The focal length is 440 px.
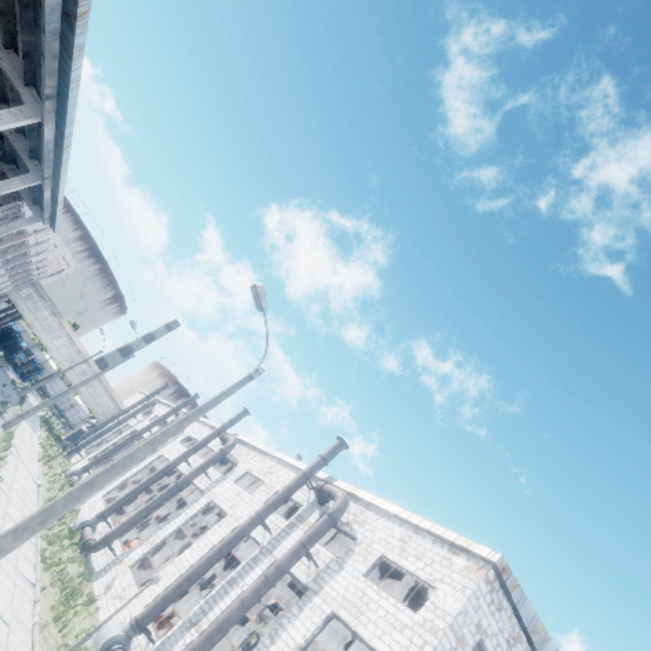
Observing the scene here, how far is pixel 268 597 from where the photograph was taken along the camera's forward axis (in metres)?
42.1

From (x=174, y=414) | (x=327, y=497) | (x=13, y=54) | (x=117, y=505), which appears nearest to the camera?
(x=13, y=54)

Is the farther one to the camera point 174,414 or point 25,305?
point 25,305

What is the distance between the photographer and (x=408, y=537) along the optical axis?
650 inches

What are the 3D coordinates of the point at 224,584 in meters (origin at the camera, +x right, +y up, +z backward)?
(-4.24, -11.14, -19.38)

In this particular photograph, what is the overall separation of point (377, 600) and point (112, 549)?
719 inches

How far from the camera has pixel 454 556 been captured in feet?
48.3

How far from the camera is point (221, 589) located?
19.1 meters

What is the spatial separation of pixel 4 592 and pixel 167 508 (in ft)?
49.6

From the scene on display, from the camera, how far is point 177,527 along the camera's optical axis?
25.9m

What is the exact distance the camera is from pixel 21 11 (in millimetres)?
10188

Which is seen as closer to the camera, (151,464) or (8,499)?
(8,499)

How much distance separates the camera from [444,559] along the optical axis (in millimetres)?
14822

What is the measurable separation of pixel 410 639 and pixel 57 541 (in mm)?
17700

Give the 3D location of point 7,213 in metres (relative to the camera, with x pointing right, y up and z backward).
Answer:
(-25.68, 9.16, -38.46)

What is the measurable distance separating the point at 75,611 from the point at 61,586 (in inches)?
53.6

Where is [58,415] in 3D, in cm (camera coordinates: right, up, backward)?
(-4440, -1527, -7845)

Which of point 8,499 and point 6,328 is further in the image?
point 6,328

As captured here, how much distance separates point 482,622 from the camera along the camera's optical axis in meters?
13.4

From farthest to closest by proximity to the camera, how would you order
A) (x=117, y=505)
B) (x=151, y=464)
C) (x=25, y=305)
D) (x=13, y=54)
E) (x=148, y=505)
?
(x=25, y=305)
(x=151, y=464)
(x=117, y=505)
(x=148, y=505)
(x=13, y=54)

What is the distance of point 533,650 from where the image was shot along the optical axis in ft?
47.9

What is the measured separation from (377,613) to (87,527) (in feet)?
72.0

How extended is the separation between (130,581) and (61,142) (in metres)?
20.6
